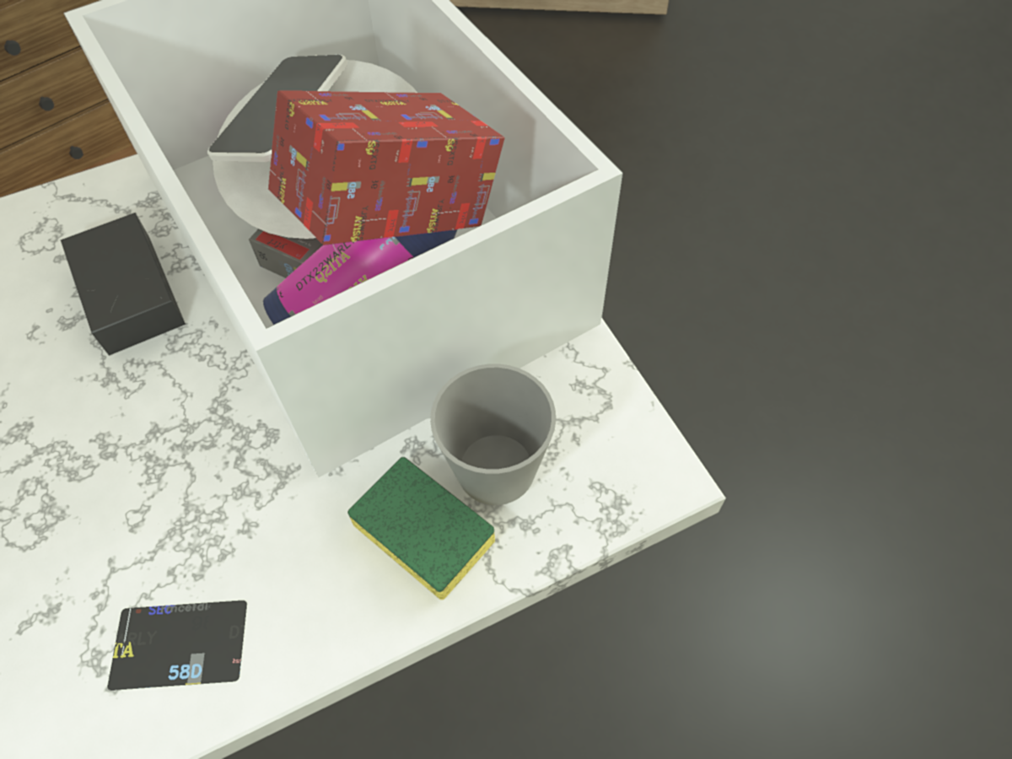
From the camera, how far is the box near (380,164)? A rough figure will do.
Answer: 49 cm
How far from the camera would you say the sponge near (422,527) is? A rough figure will do.
Answer: 56 cm
How far does the camera sit from the surface at (299,206)? A rough figure will do.
Answer: 51 cm
Would you say the surface at (609,702) or the surface at (225,123) is farther from the camera?
Answer: the surface at (609,702)
Less than 40 cm from the camera: is that where the phone near (261,107) is? Return a boolean.
Answer: false
Guess how far the cup near (493,430) is from the lens. A rough figure will do.
Answer: 61 cm
Camera distance of the surface at (644,620)? A rough figure will do.
Answer: 142 cm
Is the surface at (132,194) less than 140 cm away from where the picture was taken? Return a boolean.
Answer: true
